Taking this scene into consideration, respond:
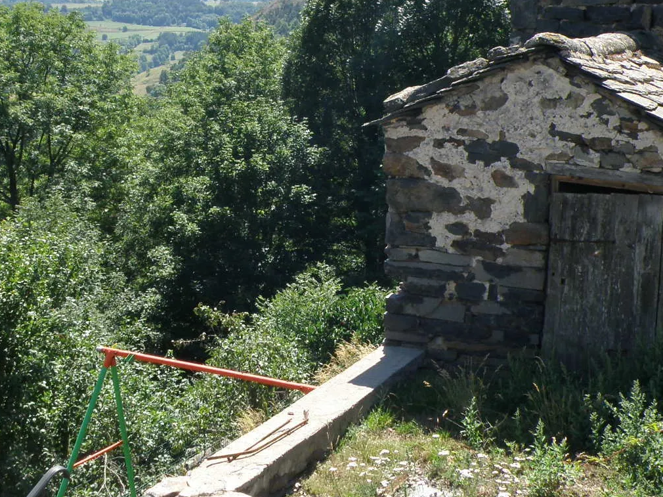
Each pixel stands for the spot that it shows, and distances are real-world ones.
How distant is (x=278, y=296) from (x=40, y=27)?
17.3 m

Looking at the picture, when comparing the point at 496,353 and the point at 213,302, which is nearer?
the point at 496,353

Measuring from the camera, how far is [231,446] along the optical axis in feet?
21.7

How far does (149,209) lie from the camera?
77.5 feet

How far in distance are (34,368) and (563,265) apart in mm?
7575

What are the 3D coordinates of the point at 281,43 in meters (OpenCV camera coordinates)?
(-1.54, -6.29, 29.25)

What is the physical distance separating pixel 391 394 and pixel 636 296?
2049 mm

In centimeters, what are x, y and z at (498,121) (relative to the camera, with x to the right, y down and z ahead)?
(133, -102, 770)

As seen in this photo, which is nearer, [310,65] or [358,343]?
[358,343]

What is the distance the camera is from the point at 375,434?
23.2ft

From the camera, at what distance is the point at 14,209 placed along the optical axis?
25.3 meters

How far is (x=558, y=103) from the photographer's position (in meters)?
7.47

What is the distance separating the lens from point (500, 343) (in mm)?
8064

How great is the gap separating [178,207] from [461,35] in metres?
7.98

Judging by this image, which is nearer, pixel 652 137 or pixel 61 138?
pixel 652 137

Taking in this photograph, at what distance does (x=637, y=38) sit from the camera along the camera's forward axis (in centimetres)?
985

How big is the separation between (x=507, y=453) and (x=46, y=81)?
22.9 metres

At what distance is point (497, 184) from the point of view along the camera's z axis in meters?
7.79

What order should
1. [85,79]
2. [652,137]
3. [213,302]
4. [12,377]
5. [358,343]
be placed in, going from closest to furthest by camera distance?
[652,137], [358,343], [12,377], [213,302], [85,79]

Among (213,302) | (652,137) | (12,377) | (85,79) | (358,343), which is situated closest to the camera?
(652,137)

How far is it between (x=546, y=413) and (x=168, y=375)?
10669mm

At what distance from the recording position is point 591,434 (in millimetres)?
6600

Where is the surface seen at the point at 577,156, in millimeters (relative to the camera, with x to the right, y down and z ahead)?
(1899, -714, 7500)
